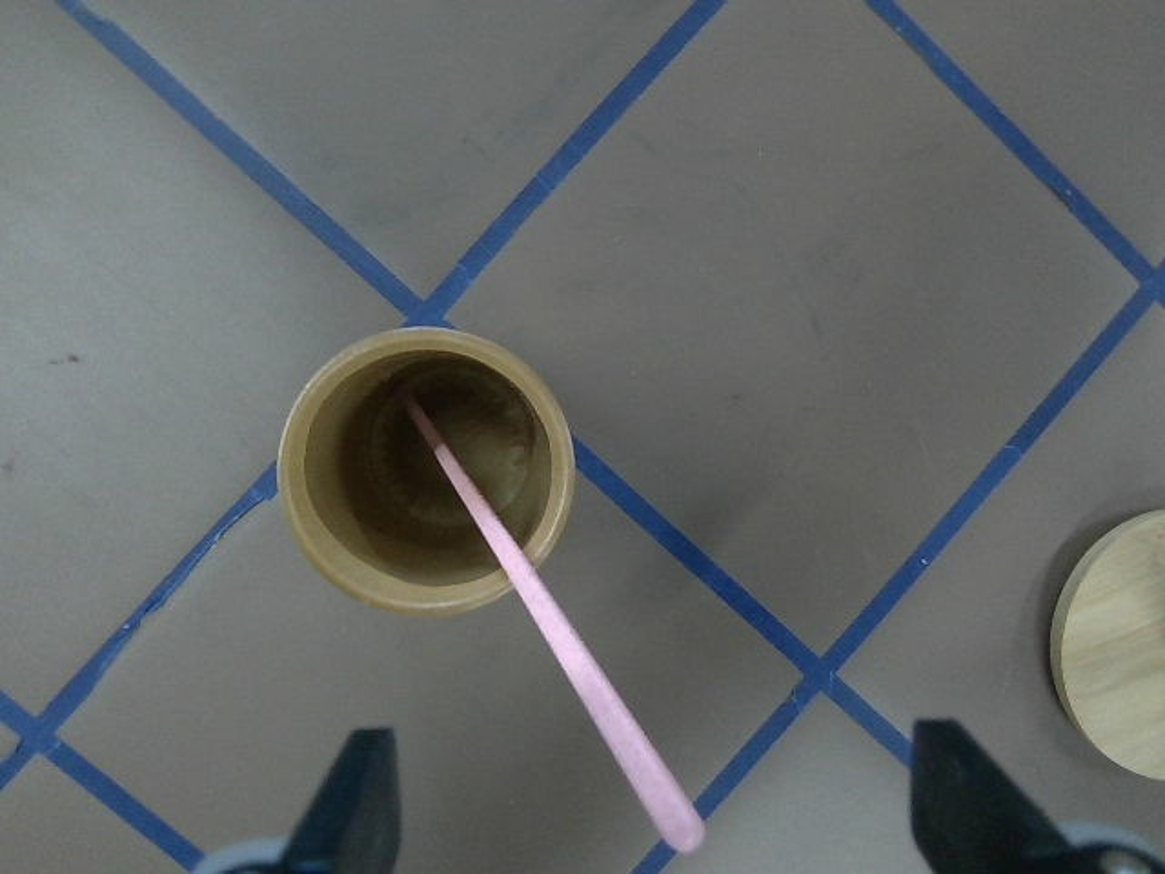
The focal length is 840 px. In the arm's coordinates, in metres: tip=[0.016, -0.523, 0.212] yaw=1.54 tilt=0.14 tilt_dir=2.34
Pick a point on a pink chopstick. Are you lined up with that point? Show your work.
Pink chopstick: pixel (548, 610)
Where the gripper would land: (634, 713)
Offset right in the image ≈ -0.015 m
Offset up in the image ≈ 0.015 m
Image right, in the arm's axes = (cos(yaw), sin(yaw)) = (cos(1.54), sin(1.54)) = (0.031, 1.000)
Image up, in the arm's axes = (-sin(yaw), cos(yaw)) = (-1.000, 0.031)
Move = offset right × image right + offset up × image up = -0.015 × (0.031, 1.000) + 0.015 × (-1.000, 0.031) = (-0.015, -0.015) m
New position = tip + move = (0.016, -0.523) + (-0.015, -0.015) = (0.001, -0.538) m
Distance to move = √((-0.015)² + (-0.015)²) = 0.021 m
Lined up (within 0.02 m)? 0.021 ≥ 0.02, so no
